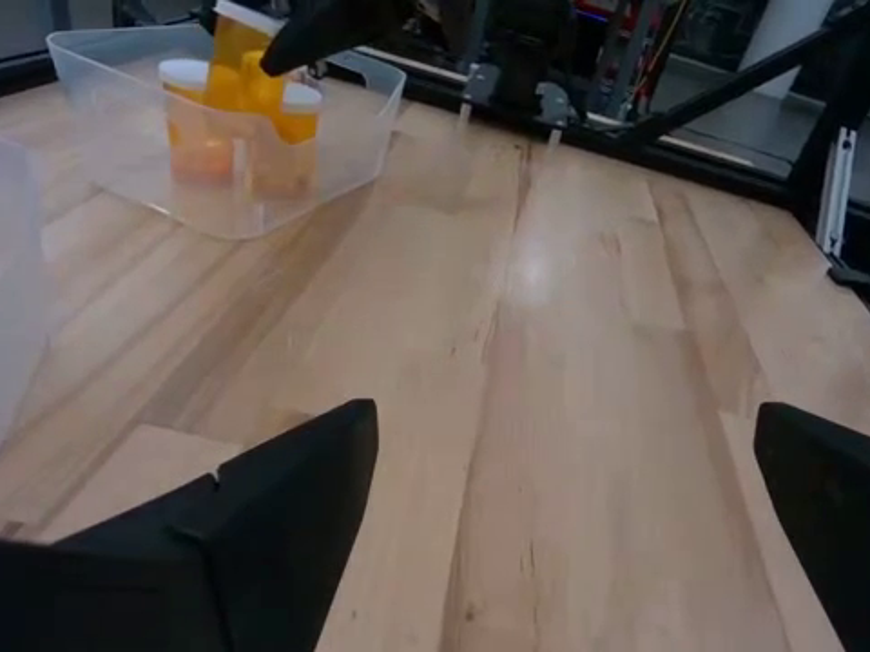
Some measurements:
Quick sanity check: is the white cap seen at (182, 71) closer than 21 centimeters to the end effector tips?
No.
